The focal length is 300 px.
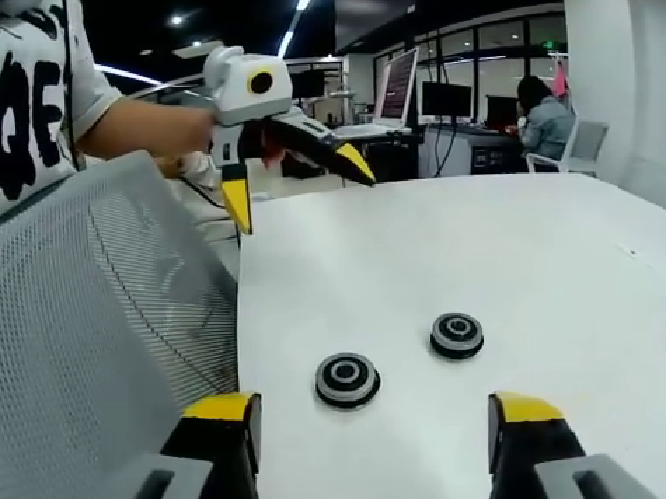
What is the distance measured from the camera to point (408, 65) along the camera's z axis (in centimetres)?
68.7

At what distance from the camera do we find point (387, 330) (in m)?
0.25

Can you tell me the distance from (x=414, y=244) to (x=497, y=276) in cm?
12.3

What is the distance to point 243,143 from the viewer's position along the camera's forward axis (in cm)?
27.9

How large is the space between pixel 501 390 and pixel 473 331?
5.5 centimetres

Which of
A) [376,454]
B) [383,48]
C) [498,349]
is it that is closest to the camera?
[376,454]

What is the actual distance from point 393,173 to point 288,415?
2409 mm

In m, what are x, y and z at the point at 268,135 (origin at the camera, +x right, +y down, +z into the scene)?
(-0.069, -0.119, 0.291)

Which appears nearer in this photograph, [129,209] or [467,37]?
[129,209]

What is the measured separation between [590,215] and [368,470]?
0.66 metres

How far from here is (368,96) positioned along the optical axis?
167.50 inches

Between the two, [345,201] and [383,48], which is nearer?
[345,201]

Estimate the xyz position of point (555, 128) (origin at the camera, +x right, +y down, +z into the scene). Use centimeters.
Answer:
(141.5, -81.1, 140.4)

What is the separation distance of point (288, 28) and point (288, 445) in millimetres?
4483

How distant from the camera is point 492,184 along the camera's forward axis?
25.73 inches

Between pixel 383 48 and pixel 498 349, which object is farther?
pixel 383 48

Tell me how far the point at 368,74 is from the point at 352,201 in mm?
4495

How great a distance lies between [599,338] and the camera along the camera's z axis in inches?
7.48

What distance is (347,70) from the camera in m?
4.10

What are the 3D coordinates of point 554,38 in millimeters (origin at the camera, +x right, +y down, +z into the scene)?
(2247, -2294, 1857)

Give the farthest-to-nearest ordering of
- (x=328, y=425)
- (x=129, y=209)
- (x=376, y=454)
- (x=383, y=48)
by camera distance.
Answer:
(x=383, y=48), (x=129, y=209), (x=328, y=425), (x=376, y=454)

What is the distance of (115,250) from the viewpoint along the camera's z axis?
205 millimetres

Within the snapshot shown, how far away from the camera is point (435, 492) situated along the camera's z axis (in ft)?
0.39
